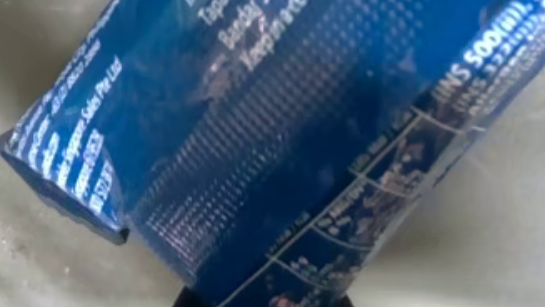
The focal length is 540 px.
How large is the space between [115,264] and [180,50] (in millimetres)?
56

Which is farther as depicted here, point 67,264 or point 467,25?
point 67,264

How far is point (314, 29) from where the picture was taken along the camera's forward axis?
0.220ft

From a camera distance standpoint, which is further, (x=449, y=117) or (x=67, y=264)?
(x=67, y=264)

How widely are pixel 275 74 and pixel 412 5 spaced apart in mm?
19

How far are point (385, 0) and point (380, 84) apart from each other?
1.0 centimetres

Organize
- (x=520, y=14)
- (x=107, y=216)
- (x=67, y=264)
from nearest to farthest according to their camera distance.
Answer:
(x=520, y=14) < (x=107, y=216) < (x=67, y=264)

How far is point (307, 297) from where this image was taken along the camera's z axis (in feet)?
0.247

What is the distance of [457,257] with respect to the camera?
0.107 m

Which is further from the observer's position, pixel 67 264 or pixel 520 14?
pixel 67 264

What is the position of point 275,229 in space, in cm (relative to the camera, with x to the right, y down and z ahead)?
(0.0, 1.0, 7.4)

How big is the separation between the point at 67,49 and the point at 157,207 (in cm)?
3.2

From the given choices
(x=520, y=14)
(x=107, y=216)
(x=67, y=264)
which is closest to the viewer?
(x=520, y=14)

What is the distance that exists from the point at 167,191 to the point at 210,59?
2.0 cm

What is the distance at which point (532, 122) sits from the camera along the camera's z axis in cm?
9.2

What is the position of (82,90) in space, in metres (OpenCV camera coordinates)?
(-0.029, -0.009, 0.080)

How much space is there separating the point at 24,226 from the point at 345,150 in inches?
2.83

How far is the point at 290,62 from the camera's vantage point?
0.226 feet

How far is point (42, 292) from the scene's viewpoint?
116 mm

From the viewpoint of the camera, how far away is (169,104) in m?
0.075

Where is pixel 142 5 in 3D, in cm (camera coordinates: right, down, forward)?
(-1.8, -2.1, 7.4)

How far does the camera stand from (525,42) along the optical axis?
0.063 metres

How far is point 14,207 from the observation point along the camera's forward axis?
0.346 ft
